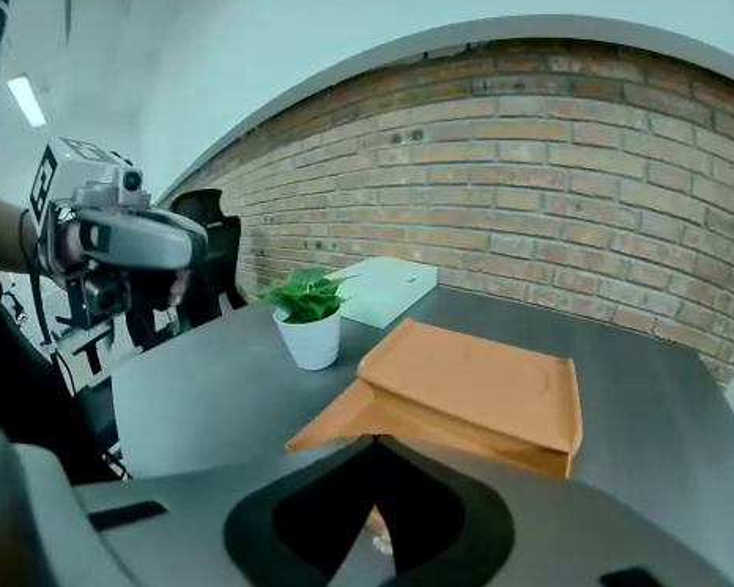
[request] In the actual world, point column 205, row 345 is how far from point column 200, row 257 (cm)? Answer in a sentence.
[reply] In the real scene, point column 205, row 345 and point column 200, row 257 are separated by 44 cm, point to point.
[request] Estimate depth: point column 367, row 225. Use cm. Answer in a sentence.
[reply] The distance between the lens and point column 367, row 225 is 85 cm.
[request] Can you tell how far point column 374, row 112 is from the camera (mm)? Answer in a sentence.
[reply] Point column 374, row 112 lies at roughly 683 mm from the camera.
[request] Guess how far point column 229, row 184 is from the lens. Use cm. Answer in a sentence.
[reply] Point column 229, row 184 is at a depth of 137 cm.
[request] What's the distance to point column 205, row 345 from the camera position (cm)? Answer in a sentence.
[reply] The depth of point column 205, row 345 is 48 cm.
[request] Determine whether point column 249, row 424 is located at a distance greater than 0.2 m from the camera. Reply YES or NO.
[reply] YES.
